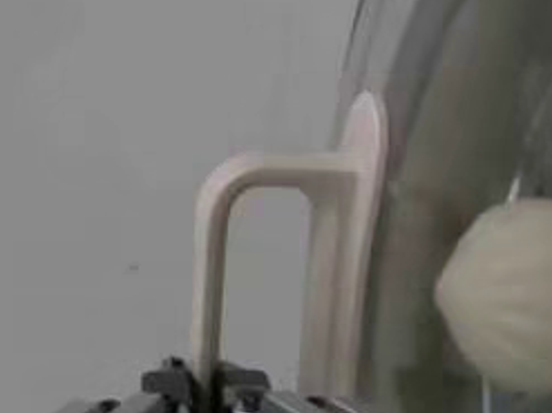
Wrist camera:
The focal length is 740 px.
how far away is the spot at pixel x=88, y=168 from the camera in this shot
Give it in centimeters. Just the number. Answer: 49.0
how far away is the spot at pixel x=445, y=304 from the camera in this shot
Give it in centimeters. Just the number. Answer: 30.7
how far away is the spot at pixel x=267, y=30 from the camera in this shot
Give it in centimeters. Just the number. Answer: 49.4
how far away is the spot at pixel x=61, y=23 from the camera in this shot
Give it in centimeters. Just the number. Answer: 47.1
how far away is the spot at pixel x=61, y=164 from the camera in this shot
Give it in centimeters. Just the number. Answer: 48.7
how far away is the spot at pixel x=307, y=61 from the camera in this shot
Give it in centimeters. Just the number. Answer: 50.2
